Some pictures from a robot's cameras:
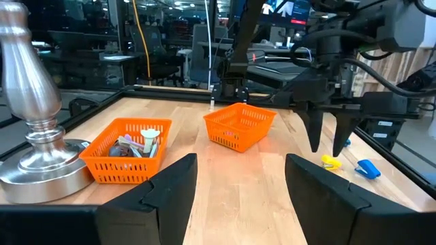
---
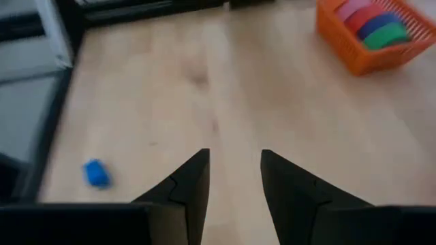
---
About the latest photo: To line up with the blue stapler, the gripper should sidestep left.
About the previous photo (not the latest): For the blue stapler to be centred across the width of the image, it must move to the left.
